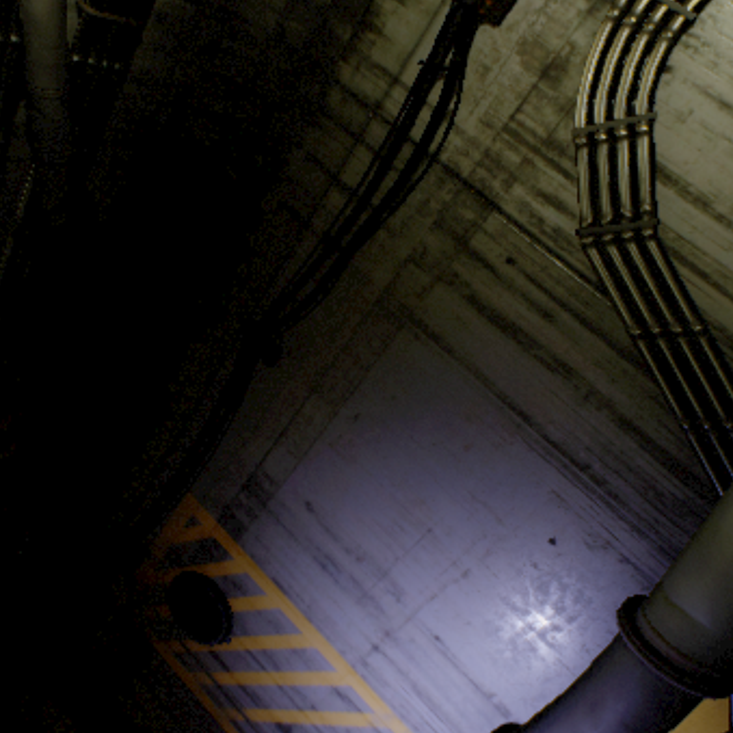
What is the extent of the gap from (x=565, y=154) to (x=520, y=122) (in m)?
0.36

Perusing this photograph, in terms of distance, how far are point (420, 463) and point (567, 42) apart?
9.95ft

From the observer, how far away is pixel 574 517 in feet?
16.8

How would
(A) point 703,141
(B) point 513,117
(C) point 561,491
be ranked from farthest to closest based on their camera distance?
(C) point 561,491, (B) point 513,117, (A) point 703,141

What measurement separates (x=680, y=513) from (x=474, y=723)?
8.38 feet

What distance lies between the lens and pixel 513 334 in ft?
16.5

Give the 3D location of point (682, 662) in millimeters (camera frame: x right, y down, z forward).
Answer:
(1600, 1549, 3749)

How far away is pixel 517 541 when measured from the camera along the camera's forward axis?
5335mm

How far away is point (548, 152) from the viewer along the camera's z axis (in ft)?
15.4

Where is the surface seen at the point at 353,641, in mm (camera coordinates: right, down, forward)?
(-150, 2526, 6224)

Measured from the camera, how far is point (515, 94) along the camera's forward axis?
4.71m

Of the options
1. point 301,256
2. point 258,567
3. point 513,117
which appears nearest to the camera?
point 513,117

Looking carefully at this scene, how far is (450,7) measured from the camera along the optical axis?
4.65 metres

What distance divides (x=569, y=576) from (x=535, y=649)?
2.38 feet

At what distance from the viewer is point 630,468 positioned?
4.88 meters

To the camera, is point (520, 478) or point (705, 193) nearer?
point (705, 193)

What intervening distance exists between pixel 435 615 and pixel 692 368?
2.79 m

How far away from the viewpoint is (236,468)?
6.40 meters

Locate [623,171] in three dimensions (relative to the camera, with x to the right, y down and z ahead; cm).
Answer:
(150, -114, 446)

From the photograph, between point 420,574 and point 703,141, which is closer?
point 703,141

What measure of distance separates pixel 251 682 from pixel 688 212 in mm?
5760

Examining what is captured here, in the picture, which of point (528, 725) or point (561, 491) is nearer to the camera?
point (528, 725)

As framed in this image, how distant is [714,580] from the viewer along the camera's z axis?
11.9ft
